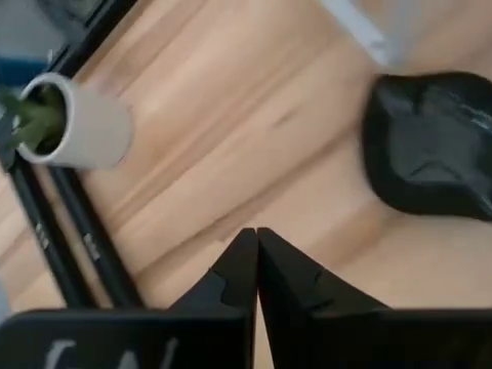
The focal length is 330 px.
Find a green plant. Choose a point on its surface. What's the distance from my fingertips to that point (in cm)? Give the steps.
Where the fingertips would meet: at (258, 246), depth ≈ 11.0 cm
Green plant: at (36, 120), depth ≈ 26.8 cm
Forward = object depth − fingertip depth = 26.8 − 11.0 = 15.8 cm
Right of the fingertips ≈ -16.5 cm
Down from the fingertips ≈ -7.4 cm
Total distance = √(forward² + right² + down²) = √(15.8² + (-16.5)² + (-7.4)²) = 24.0 cm
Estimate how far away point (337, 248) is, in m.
0.247
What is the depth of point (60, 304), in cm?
35.9
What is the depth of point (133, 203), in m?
0.330
